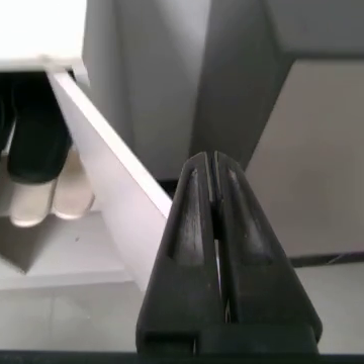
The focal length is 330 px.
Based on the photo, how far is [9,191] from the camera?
685mm

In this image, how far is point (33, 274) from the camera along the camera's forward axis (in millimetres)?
854

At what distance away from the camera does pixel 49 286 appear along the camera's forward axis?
3.086 ft

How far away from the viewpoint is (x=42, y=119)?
1.614 ft

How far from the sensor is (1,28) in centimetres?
32.5

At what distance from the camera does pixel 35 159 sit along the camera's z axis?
0.478m

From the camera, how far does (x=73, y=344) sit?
2.917ft
